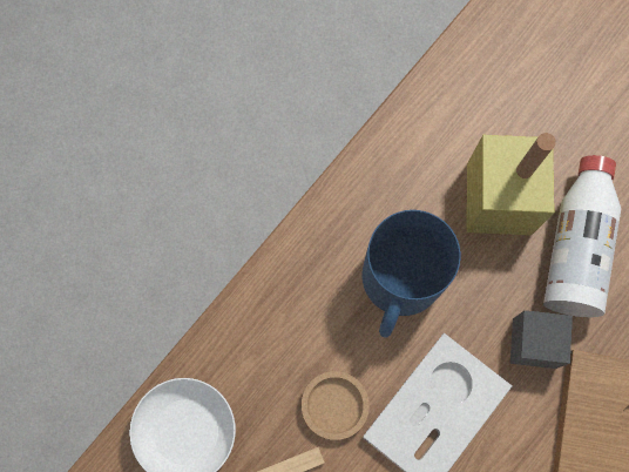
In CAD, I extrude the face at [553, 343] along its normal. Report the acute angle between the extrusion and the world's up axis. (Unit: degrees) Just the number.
0
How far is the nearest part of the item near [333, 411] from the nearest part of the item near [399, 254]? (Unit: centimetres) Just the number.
4.3
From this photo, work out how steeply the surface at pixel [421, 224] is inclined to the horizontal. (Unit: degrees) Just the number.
89
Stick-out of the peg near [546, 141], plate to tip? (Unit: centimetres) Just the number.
6.3
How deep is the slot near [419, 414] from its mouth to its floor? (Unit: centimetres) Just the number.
0.4
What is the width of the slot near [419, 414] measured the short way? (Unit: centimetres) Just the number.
0.9
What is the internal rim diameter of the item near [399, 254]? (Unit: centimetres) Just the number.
7.1
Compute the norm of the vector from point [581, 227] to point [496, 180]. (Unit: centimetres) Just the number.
8.3
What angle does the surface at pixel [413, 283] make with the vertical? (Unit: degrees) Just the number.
90
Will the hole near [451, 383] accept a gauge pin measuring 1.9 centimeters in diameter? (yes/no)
yes
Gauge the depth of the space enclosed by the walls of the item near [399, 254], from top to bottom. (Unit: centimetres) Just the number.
7.0
